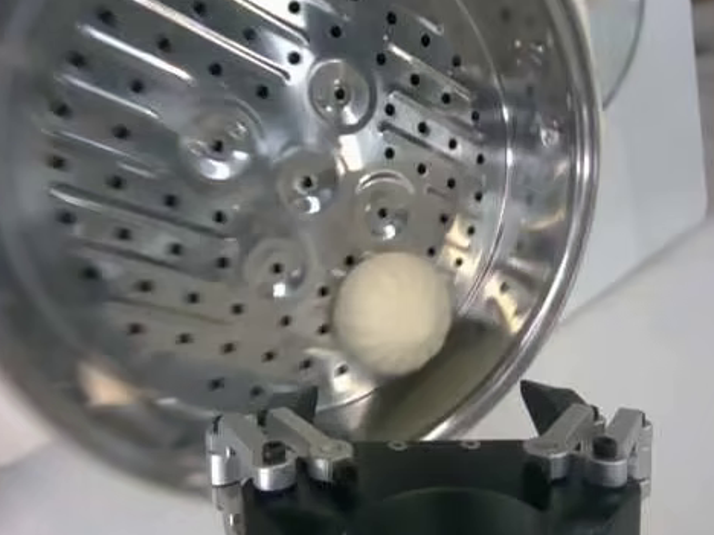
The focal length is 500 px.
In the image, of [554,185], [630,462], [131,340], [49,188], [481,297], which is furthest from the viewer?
[481,297]

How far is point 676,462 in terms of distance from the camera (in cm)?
40.9

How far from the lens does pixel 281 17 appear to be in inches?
10.29

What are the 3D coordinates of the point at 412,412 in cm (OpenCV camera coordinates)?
(3.4, 8.8, 30.1)

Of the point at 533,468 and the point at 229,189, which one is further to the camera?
the point at 229,189

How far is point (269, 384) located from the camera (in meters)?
0.303

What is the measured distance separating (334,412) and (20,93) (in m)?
0.228

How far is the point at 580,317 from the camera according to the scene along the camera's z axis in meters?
0.614

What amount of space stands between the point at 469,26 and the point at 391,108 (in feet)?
0.237

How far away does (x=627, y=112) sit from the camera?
0.574 meters

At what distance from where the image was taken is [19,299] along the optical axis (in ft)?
0.744

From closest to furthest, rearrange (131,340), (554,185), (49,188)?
1. (49,188)
2. (131,340)
3. (554,185)

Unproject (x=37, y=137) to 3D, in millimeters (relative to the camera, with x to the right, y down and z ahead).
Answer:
(-138, -56, 229)

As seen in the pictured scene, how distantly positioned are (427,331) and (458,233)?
74mm

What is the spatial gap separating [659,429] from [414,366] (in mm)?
298

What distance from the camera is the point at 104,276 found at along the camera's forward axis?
255 millimetres

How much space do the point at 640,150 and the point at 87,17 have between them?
59.3 cm

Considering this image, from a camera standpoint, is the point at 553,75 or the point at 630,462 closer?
the point at 630,462

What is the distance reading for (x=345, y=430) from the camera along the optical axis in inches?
12.10

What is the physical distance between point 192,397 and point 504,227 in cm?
22.2

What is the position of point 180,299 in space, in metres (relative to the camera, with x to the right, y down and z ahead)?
(-0.092, 0.017, 0.273)

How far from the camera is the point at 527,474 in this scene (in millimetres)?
144

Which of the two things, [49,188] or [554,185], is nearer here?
[49,188]
